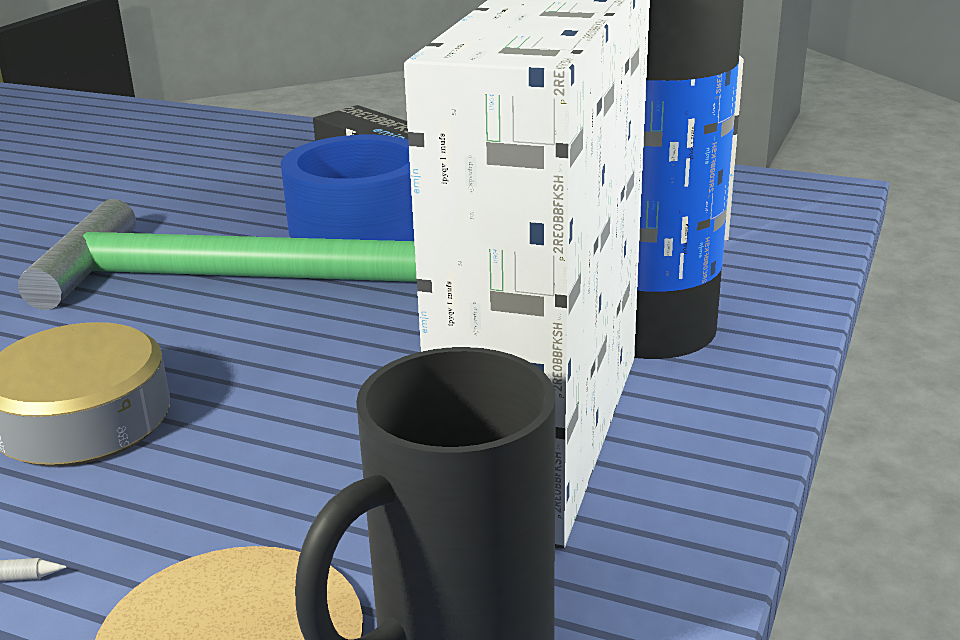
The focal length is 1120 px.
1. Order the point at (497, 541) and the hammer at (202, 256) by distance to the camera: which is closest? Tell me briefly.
The point at (497, 541) is closer to the camera.
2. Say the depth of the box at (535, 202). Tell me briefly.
About 390 mm.
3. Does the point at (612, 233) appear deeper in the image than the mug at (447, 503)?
yes
